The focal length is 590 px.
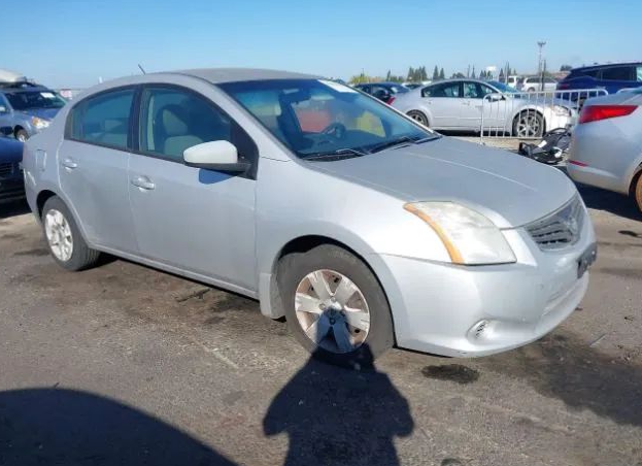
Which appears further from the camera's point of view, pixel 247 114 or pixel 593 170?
pixel 593 170

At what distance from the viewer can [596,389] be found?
300 cm

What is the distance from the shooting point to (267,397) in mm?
3077

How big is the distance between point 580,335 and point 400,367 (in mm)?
1178

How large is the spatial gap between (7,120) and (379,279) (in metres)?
13.3

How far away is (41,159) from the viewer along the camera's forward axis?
4975 mm

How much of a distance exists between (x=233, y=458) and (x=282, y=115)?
2.12 meters

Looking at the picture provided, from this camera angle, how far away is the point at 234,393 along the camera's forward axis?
10.3ft

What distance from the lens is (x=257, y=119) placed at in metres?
3.60

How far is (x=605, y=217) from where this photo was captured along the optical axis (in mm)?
6399

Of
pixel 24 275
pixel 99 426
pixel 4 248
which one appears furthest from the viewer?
pixel 4 248

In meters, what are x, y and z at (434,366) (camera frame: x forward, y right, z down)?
(3.32, 0.64, 0.75)

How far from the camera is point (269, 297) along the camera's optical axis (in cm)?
350

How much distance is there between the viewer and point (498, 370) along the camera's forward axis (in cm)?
325

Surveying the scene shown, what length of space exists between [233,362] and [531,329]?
168 cm

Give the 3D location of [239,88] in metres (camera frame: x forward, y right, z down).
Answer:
(3.88, -0.54, -0.96)

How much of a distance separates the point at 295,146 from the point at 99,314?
1973mm

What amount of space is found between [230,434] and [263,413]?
0.71ft

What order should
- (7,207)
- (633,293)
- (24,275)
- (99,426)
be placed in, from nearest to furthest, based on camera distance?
1. (99,426)
2. (633,293)
3. (24,275)
4. (7,207)

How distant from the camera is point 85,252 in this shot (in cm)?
494

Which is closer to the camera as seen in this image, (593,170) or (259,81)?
(259,81)

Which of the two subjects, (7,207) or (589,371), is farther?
(7,207)

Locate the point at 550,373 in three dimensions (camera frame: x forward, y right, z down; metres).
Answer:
(3.18, 1.24, 0.76)
